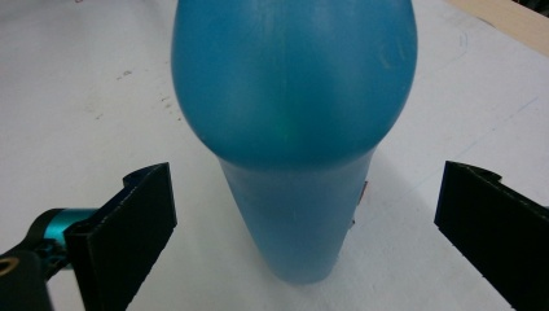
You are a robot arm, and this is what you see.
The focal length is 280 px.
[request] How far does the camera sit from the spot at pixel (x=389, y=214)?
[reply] 199 millimeters.
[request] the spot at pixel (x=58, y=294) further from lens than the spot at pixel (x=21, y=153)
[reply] No.
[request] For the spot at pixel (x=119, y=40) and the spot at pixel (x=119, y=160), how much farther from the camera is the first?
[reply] 87 millimeters.
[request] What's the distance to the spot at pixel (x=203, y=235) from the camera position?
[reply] 202 millimeters.
